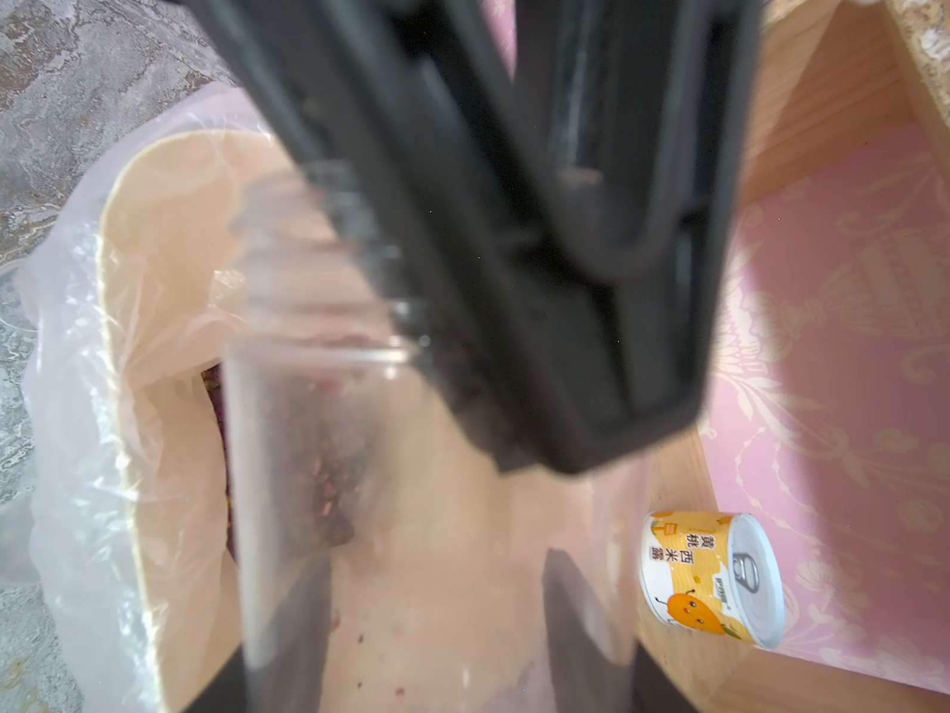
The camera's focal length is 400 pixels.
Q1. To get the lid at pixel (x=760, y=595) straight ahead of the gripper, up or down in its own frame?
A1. down

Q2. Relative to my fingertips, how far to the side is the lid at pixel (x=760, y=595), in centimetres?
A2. right: 21.1

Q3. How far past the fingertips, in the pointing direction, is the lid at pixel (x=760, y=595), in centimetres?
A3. 10.5

